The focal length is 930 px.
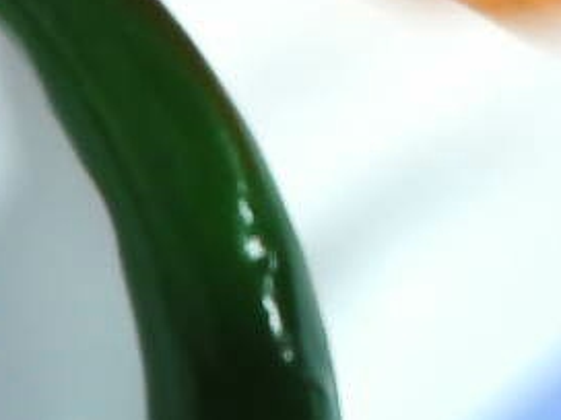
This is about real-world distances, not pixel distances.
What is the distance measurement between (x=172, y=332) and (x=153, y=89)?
0.091 ft

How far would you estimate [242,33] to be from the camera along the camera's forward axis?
0.159 metres

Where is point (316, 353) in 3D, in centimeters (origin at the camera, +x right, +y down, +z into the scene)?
(0.4, 1.6, 10.6)

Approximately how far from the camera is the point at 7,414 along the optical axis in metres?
0.155

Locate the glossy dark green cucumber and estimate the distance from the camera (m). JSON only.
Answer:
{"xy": [196, 301], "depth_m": 0.103}

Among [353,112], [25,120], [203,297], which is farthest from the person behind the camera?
[353,112]

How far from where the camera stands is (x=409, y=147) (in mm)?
175

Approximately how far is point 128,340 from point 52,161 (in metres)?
0.034

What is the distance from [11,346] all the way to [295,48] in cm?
6.9

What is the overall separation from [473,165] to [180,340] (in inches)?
3.70

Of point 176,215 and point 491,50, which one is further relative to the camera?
point 491,50

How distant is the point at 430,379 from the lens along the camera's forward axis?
0.613 ft

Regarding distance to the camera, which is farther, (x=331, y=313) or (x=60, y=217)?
(x=331, y=313)

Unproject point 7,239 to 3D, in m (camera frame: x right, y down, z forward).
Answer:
(-0.044, 0.005, 0.151)

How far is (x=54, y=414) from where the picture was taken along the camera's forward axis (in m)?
0.159

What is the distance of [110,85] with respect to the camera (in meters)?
0.108

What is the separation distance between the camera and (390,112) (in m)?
0.172

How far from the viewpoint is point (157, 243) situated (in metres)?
0.105
